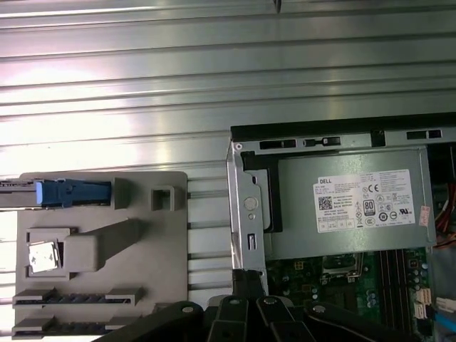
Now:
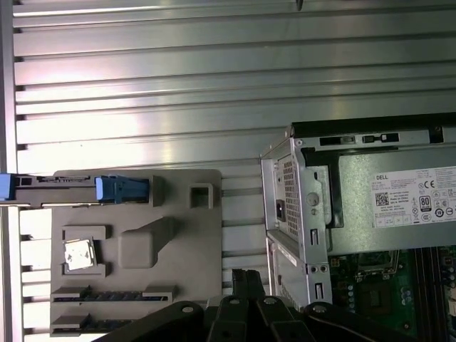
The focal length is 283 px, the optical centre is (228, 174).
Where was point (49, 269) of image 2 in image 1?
[14, 271]
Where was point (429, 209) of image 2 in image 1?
[373, 213]
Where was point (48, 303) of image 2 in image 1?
[10, 305]
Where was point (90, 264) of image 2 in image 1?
[55, 266]
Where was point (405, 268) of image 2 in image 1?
[370, 271]
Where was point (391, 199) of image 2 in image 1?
[335, 203]
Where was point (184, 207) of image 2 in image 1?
[147, 210]
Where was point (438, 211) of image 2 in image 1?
[382, 215]
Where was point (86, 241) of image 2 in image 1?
[50, 244]
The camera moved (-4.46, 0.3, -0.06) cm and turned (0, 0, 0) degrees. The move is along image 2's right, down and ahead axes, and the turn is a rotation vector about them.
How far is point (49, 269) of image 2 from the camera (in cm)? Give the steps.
Same point in image 1: (14, 271)
Lens distortion: small
Without the rotation = (14, 271) rotated by (0, 0, 0) degrees = (14, 271)
Shift in x = 14 - 49 = -35 px
Pixels from centre = 14 - 228 = -214 px
Depth = (focal length * move right - pixels from centre * move ahead) / shift = (283 * (-4.46) - (-214) * (-0.06)) / (-35) = (-1262.18 - 12.84) / (-35) = -1275.02 / (-35) = 36.4 cm
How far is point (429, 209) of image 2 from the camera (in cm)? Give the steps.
Same point in image 1: (373, 213)
Lens distortion: small
Without the rotation = (373, 213) rotated by (0, 0, 0) degrees = (373, 213)
Shift in x = 373 - 429 = -56 px
Pixels from centre = 373 - 228 = 145 px
Depth = (focal length * move right - pixels from centre * move ahead) / shift = (283 * (-4.46) - 145 * (-0.06)) / (-56) = (-1262.18 - (-8.7)) / (-56) = -1253.48 / (-56) = 22.4 cm
